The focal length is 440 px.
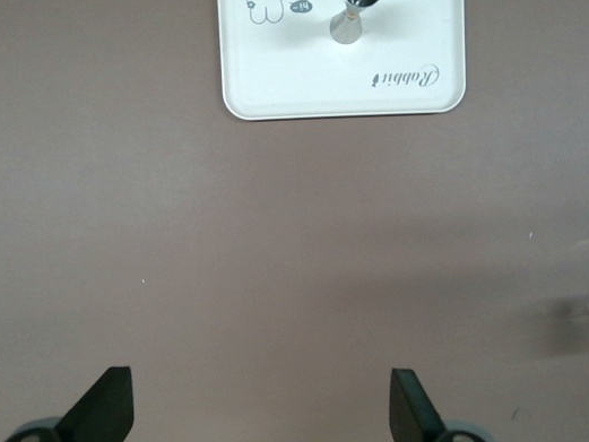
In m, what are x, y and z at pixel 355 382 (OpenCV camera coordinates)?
(0.082, 0.219, 0.588)

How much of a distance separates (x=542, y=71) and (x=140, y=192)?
544 millimetres

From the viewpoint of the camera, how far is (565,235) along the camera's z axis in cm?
58.8

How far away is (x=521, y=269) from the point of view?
58.9 cm

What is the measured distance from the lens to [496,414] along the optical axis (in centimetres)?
59.9

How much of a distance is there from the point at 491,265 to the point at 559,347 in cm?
15.2

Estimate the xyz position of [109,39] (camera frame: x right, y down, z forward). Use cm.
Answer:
(-23.3, -22.9, 54.9)

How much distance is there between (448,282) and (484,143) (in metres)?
0.189

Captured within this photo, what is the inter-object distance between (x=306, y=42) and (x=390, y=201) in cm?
23.0

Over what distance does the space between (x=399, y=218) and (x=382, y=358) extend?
19.0 cm

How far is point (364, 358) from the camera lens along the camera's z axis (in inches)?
23.09

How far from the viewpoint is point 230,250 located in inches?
22.46

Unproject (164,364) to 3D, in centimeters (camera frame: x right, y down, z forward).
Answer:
(-17.3, 19.1, 57.6)

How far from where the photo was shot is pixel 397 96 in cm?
56.6

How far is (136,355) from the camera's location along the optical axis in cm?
57.3

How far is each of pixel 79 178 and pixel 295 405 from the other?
41.3cm

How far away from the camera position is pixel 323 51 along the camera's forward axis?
0.559 m

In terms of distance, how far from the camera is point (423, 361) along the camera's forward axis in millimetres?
590
